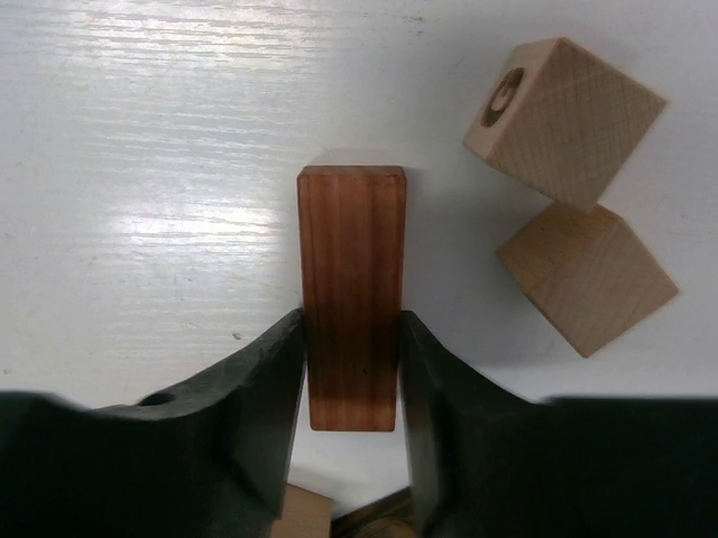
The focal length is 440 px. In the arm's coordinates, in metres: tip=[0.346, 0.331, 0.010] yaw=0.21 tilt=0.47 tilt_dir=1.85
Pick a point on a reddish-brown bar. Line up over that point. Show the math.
Reddish-brown bar: pixel (350, 296)
Spot straight below the gripper: (352, 321)
Gap right in the picture ≈ 0.000 m
Gap up in the picture ≈ 0.016 m
Picture right, in the arm's axes = (cos(yaw), sin(yaw)) = (cos(0.21), sin(0.21)) = (0.978, 0.208)
Picture up, in the arm's axes = (-sin(yaw), cos(yaw)) = (-0.208, 0.978)
Move = gap right * picture right + gap up * picture up = 0.000 * (0.978, 0.208) + 0.016 * (-0.208, 0.978) = (-0.003, 0.016) m
Target = tip + move = (0.346, 0.331) + (-0.003, 0.016) = (0.343, 0.347) m
Distance to move = sqrt((-0.003)^2 + 0.016^2) = 0.016 m
Lined up to begin with (within 0.02 m)? 0.016 < 0.02, so yes
